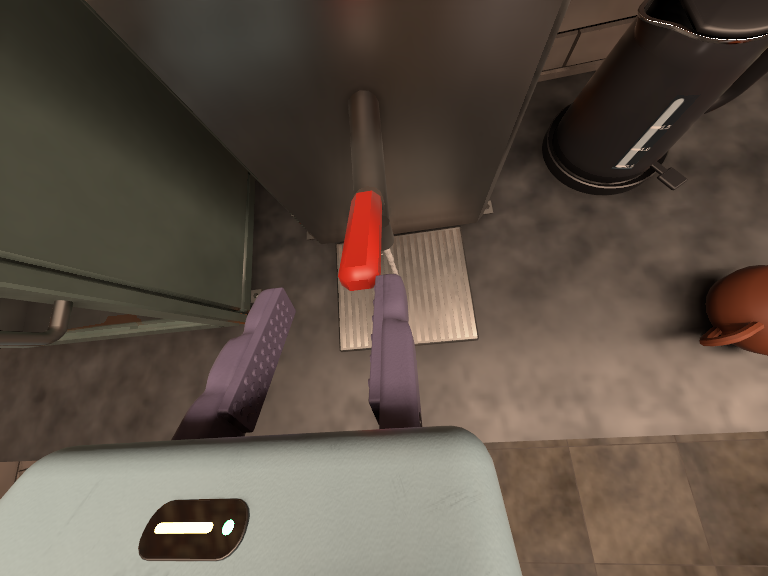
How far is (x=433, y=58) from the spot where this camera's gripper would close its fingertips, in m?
0.19

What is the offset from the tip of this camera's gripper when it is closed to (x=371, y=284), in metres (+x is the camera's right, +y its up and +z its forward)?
(-0.003, 0.002, 0.012)

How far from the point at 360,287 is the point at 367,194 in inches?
2.97

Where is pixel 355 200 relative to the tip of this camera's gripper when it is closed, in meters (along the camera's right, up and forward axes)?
(-0.015, 0.057, 0.054)

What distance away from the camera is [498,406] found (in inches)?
15.78

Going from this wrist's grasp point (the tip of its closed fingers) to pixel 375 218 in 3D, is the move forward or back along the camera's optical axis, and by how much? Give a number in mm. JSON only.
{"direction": "forward", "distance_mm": 41}

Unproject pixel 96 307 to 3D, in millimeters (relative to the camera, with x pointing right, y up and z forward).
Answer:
(-306, -21, 288)

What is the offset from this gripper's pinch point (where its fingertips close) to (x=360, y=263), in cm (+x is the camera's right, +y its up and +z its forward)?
(-0.8, 1.2, 1.0)

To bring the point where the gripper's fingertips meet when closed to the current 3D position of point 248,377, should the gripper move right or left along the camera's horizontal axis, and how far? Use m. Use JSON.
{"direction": "left", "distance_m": 0.041}

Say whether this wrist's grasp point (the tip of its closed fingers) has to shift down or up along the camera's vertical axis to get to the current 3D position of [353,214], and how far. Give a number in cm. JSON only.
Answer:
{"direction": "up", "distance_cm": 4.5}

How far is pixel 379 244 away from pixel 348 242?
0.02 meters

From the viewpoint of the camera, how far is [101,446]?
0.209ft

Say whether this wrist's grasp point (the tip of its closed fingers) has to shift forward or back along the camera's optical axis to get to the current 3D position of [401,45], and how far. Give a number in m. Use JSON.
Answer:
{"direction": "forward", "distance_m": 0.068}

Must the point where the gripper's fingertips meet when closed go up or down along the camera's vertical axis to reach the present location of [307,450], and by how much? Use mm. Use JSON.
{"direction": "down", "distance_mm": 31}

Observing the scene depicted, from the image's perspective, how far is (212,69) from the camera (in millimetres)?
192

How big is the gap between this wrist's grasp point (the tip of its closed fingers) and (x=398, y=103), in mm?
193

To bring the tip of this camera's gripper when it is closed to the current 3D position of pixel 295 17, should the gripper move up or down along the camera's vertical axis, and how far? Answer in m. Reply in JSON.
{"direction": "up", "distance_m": 0.168}

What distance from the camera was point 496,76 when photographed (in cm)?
21.4

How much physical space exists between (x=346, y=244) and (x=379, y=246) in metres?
0.02

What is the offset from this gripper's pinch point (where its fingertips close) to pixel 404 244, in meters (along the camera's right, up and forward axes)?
(0.038, 0.075, 0.342)
